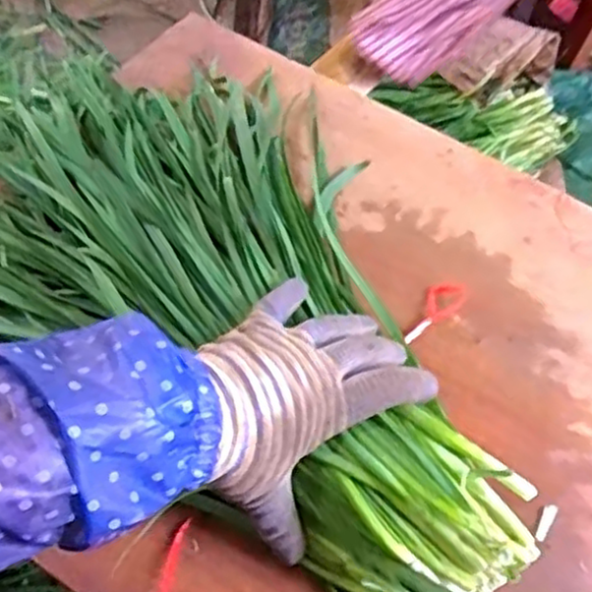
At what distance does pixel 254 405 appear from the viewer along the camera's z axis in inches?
14.74

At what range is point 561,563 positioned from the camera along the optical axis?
44.7 cm

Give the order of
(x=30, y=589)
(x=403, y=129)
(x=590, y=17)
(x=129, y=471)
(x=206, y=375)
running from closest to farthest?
(x=129, y=471), (x=206, y=375), (x=403, y=129), (x=30, y=589), (x=590, y=17)

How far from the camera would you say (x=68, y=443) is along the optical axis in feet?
0.955

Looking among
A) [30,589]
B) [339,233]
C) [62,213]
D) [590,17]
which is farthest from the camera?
[590,17]

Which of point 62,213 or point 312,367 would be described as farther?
point 62,213

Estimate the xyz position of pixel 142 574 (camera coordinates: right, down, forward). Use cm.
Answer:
(-9.0, 16.4, 41.3)

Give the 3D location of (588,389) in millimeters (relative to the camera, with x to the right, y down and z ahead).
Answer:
(202, 66, 521)

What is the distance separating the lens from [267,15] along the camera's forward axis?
49.24 inches

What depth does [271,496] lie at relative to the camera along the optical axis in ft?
1.277

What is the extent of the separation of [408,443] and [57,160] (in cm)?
33.0

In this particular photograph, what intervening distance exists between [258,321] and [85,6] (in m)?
1.039

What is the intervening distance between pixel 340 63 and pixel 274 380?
61.5 cm

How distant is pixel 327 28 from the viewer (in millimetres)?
1172

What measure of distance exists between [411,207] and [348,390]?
242 millimetres

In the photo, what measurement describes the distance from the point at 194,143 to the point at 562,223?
0.302 meters

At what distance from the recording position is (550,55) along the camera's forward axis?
105.9cm

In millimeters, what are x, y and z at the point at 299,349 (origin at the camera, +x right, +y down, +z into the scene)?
(1, 31, 411)

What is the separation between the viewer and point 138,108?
1.953 feet

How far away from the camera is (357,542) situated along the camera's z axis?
0.393 metres

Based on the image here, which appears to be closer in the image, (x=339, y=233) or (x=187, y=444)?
(x=187, y=444)

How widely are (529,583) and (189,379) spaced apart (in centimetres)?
24.8

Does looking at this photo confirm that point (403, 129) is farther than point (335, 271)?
Yes
